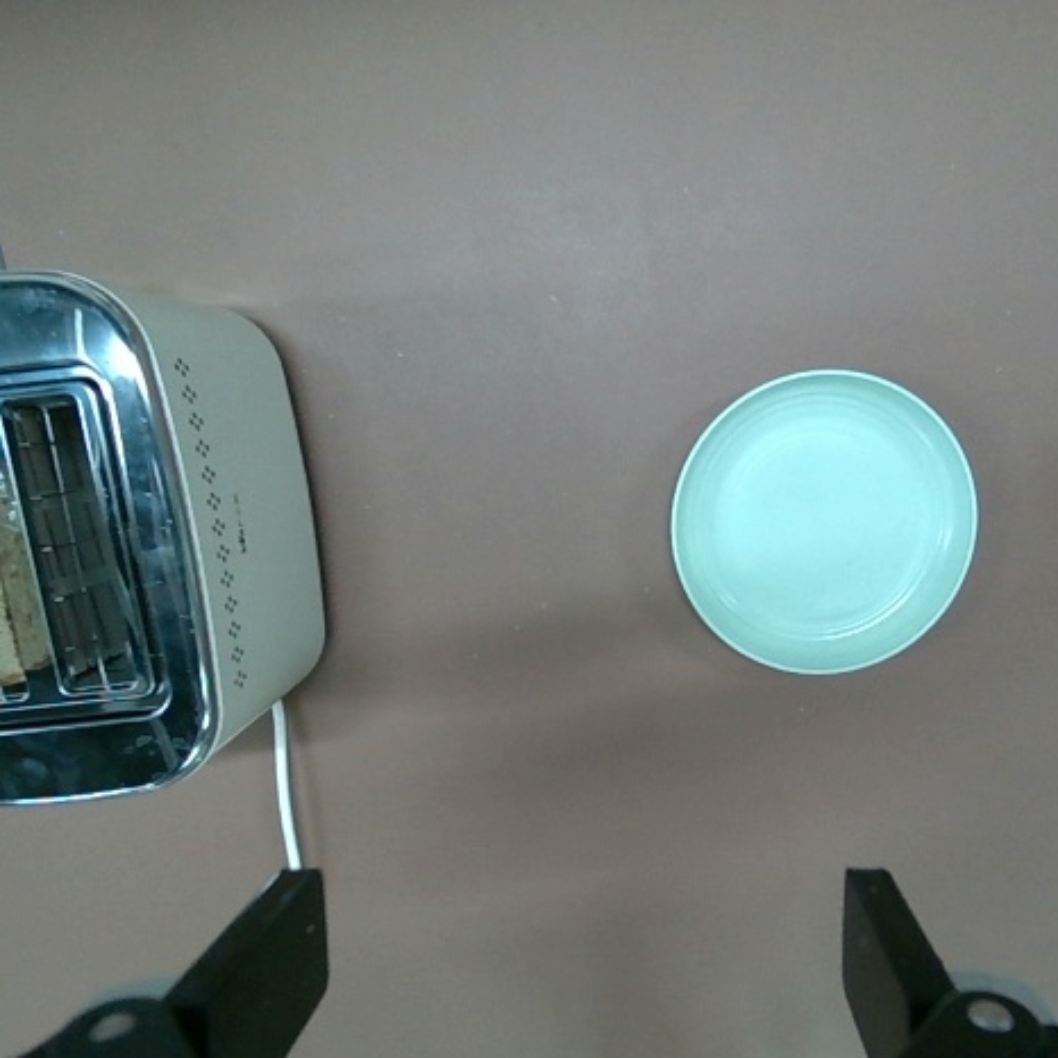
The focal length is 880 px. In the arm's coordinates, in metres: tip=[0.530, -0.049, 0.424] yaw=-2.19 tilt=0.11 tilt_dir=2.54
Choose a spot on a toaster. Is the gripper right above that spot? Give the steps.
Toaster: pixel (112, 534)
Going straight down, the gripper lands at: (625, 519)
Error right in the image ≈ -0.233 m
Error up in the image ≈ 0.028 m
Image right, in the arm's axes = (cos(yaw), sin(yaw)) = (cos(-2.19), sin(-2.19)) = (-0.580, -0.814)
Image up, in the arm's axes = (-sin(yaw), cos(yaw)) = (0.814, -0.580)
Move = error right × image right + error up × image up = -0.233 × (-0.580, -0.814) + 0.028 × (0.814, -0.580) = (0.158, 0.173) m
New position = tip + move = (0.530, -0.049) + (0.158, 0.173) = (0.688, 0.124) m
Length of the move = √(0.158² + 0.173²) = 0.234 m
Lined up (within 0.02 m)? 0.234 ≥ 0.02, so no
